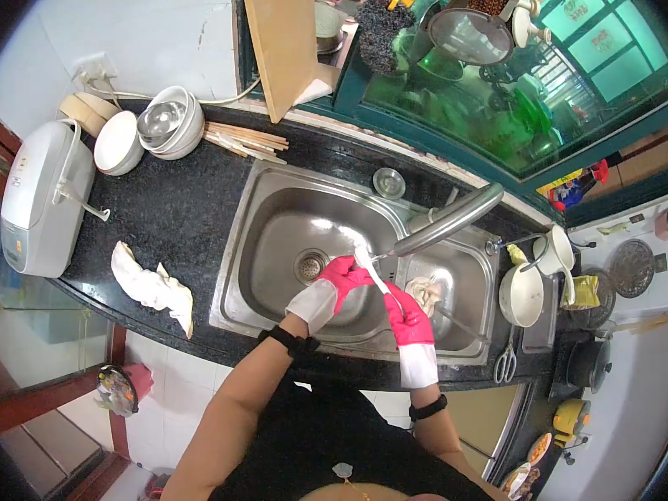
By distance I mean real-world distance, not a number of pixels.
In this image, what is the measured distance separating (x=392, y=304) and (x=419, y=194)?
1.069 ft

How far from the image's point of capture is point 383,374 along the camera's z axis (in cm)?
52.9

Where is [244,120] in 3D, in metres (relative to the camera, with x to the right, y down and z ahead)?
(-0.210, -0.302, 0.515)

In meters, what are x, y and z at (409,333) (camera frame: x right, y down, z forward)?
(0.126, 0.138, 0.399)

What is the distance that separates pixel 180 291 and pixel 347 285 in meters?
0.334

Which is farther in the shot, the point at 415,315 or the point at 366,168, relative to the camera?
the point at 366,168

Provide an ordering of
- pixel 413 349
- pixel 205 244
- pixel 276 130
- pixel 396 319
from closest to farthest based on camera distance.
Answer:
pixel 413 349
pixel 396 319
pixel 205 244
pixel 276 130

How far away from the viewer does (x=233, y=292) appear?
1.644 ft

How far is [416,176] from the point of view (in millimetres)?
599

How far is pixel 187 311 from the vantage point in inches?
17.56

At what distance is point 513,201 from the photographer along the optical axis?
623 mm

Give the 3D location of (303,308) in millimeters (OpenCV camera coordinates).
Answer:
(-49, 91, 397)

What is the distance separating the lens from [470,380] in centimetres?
57.0

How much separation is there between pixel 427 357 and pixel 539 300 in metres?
0.527

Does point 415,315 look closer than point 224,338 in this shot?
Yes

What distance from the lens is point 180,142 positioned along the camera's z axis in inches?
16.67

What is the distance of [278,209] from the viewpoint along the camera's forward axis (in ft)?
2.197

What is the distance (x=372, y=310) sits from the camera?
68.5 centimetres

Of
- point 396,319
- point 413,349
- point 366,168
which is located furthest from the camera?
point 366,168

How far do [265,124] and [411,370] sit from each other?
587 millimetres

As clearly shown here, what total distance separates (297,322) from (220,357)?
0.212 m

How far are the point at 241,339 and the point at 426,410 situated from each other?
380 mm

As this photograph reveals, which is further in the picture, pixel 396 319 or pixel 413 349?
pixel 396 319
